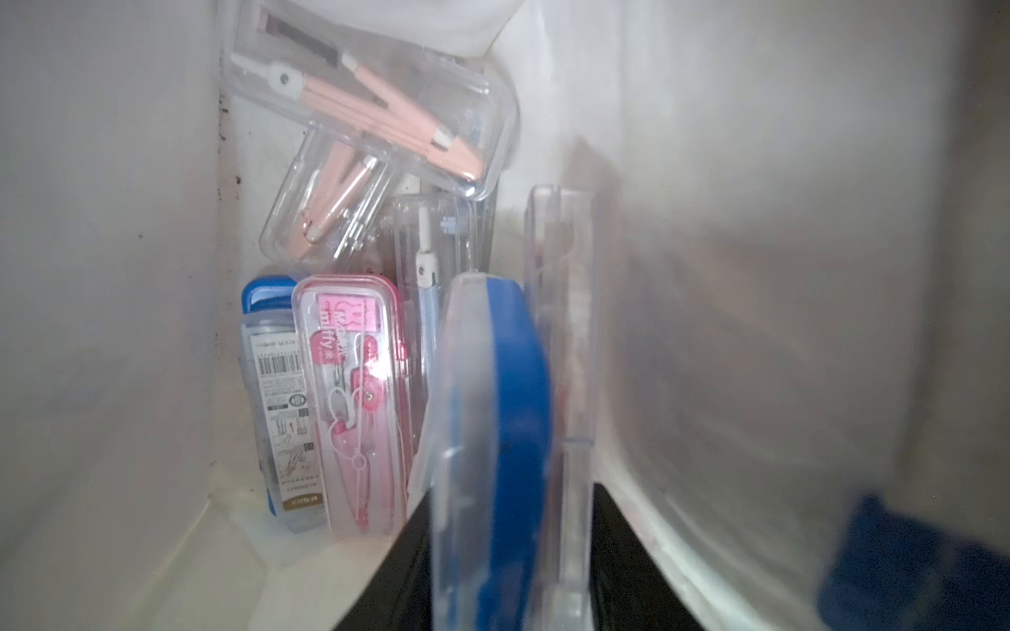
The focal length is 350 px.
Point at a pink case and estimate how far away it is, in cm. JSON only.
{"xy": [355, 405], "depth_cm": 17.5}
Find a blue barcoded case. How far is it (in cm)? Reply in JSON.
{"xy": [274, 383], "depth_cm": 18.1}
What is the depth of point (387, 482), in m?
0.19
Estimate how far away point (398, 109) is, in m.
0.14
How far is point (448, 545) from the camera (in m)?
0.07
